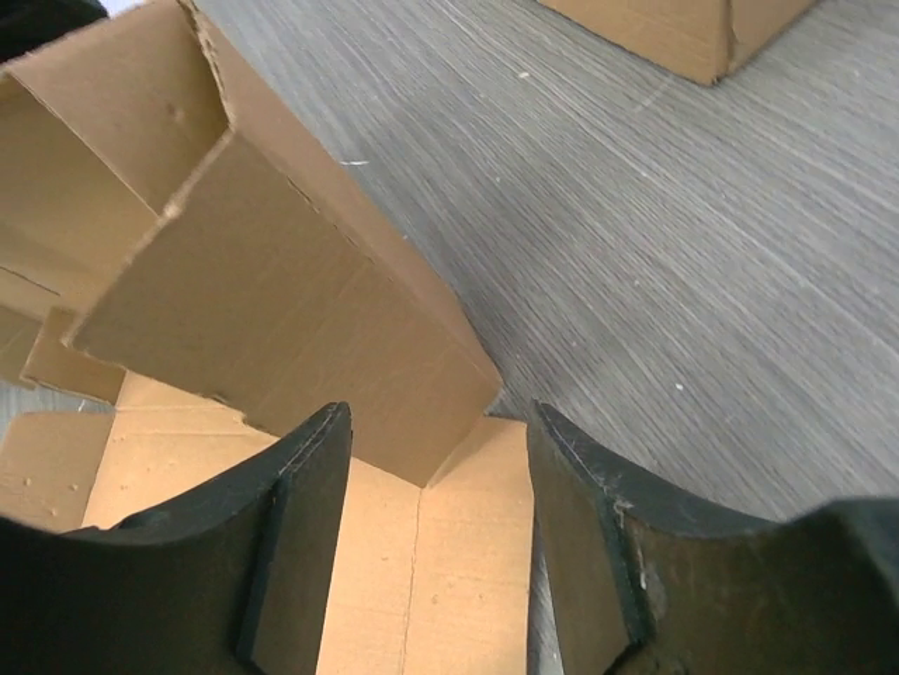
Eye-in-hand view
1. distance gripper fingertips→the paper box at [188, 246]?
The fingertips are 7.3cm from the paper box at [188, 246].
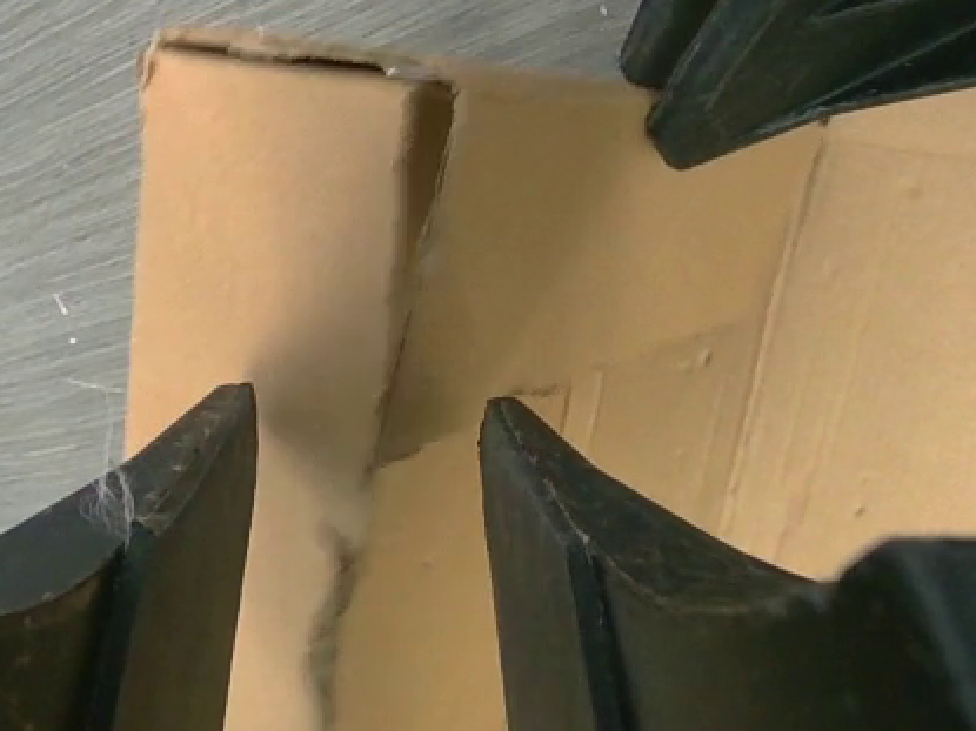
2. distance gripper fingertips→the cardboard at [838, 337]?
The fingertips are 19.4cm from the cardboard at [838, 337].
